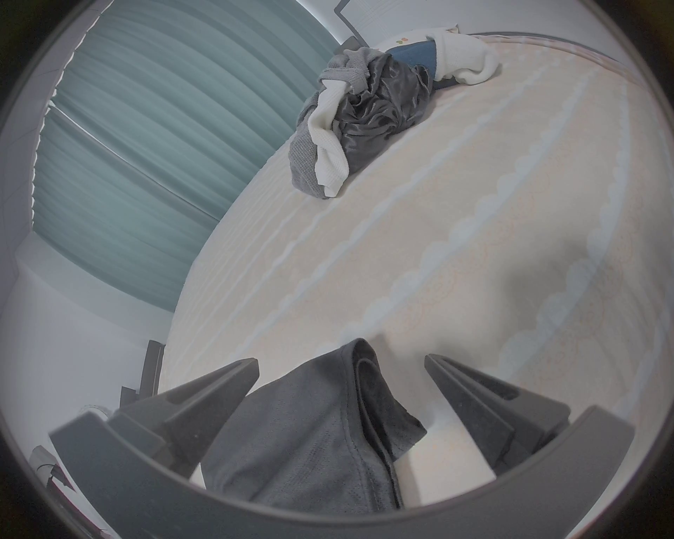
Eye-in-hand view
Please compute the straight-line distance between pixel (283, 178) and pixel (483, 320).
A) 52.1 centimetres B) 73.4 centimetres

A) 52.1 centimetres

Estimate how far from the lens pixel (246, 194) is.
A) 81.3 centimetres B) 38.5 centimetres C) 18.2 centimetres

A) 81.3 centimetres

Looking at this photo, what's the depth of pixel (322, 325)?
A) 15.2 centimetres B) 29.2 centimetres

A) 15.2 centimetres

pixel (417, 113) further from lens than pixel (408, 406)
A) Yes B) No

A) Yes

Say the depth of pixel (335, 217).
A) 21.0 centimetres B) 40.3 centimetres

A) 21.0 centimetres

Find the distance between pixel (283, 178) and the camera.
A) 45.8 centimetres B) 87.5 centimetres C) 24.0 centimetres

A) 45.8 centimetres

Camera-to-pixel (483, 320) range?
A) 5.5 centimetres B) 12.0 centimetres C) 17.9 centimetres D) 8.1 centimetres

D) 8.1 centimetres

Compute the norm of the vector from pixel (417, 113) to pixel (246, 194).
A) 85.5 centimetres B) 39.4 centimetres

A) 85.5 centimetres

